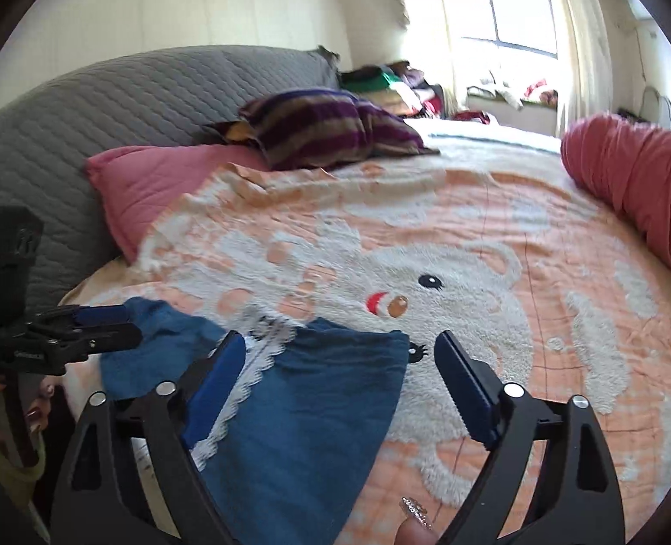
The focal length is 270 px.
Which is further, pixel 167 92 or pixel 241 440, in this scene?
pixel 167 92

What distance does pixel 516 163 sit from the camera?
27.01 inches

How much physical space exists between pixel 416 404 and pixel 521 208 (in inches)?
18.61

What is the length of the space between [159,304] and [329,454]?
27.0cm

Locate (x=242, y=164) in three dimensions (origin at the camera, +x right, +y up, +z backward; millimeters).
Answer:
(-249, 288, -642)

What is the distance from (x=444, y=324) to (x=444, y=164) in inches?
23.59

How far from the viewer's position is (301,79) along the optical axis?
1.19 m

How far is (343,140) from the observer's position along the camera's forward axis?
68.6 cm

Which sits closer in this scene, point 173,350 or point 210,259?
point 173,350

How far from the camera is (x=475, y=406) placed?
0.07 meters

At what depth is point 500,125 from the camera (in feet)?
6.35

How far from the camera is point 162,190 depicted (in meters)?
0.50

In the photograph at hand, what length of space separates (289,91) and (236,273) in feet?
1.95

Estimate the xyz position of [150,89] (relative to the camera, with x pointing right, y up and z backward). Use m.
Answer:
(-0.570, 0.554, -0.520)

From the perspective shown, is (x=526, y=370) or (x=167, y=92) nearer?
(x=526, y=370)

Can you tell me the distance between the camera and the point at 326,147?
676 millimetres

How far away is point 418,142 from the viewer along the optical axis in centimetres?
78.5

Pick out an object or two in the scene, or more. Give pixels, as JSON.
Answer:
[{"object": "grey headboard", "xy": [100, 120]}]
